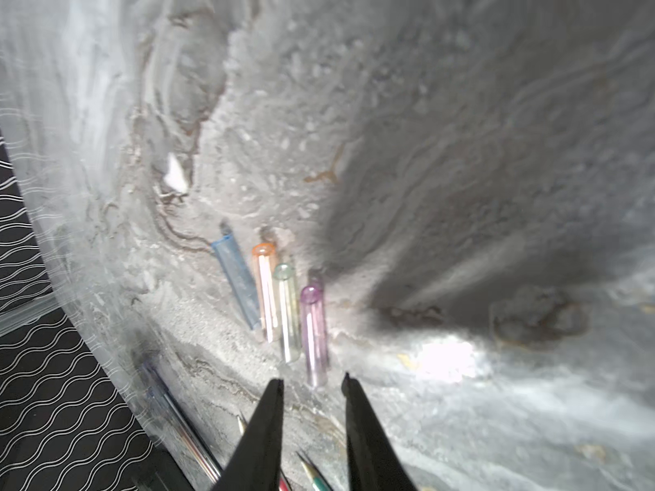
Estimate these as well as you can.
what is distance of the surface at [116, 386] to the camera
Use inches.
The camera is 25.4 in from the surface at [116, 386].
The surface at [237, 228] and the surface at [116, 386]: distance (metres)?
Somewhere around 0.764 m.
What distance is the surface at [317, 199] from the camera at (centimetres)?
The surface at [317, 199] sits about 9.6 cm away.
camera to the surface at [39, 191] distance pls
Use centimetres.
34.1 cm from the camera.
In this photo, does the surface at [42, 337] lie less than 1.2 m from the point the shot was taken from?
yes
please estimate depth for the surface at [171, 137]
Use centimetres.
Looks like 13.1 cm.
